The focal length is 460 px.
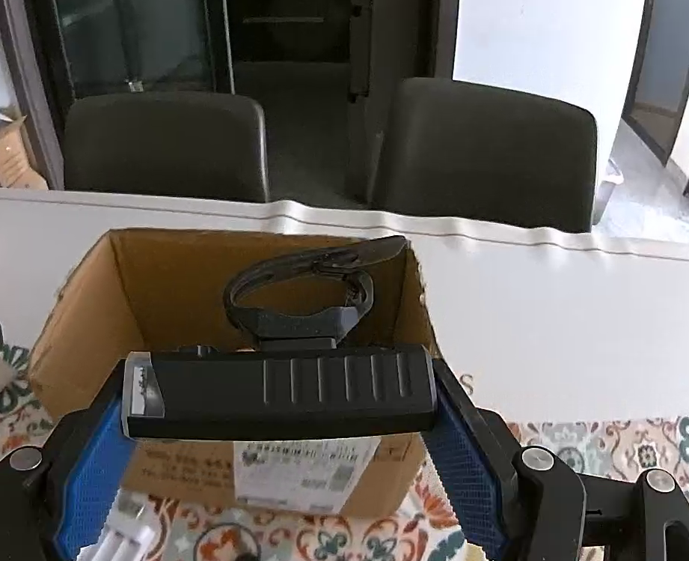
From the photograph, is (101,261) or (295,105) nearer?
(101,261)

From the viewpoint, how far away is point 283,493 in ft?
0.915

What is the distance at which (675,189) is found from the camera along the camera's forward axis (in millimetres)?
2215

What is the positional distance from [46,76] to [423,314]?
5.934 feet

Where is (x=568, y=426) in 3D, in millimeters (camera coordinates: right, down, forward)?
(212, 137, 381)

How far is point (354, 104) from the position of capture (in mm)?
1591

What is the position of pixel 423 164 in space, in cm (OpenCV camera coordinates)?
(13.5, -19.0, 74.6)

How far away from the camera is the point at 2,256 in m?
0.511

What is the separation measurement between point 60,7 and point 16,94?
0.393 meters

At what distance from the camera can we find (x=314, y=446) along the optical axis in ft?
0.751

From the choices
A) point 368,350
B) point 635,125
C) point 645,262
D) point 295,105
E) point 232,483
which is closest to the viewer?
point 368,350

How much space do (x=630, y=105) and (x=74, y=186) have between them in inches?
148.80

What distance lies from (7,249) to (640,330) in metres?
0.834

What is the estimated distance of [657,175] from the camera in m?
2.328

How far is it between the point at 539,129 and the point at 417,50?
893 millimetres

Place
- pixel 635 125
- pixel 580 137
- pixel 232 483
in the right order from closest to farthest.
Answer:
pixel 232 483 → pixel 580 137 → pixel 635 125

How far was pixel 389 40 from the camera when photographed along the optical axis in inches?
55.15

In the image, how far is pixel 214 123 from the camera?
2.025 feet

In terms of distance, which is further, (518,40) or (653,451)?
(518,40)

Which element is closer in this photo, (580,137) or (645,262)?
(645,262)

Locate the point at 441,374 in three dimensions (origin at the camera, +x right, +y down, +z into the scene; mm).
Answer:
(23, 22, 105)

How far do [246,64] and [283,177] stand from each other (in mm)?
1651

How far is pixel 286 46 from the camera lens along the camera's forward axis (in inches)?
116.98
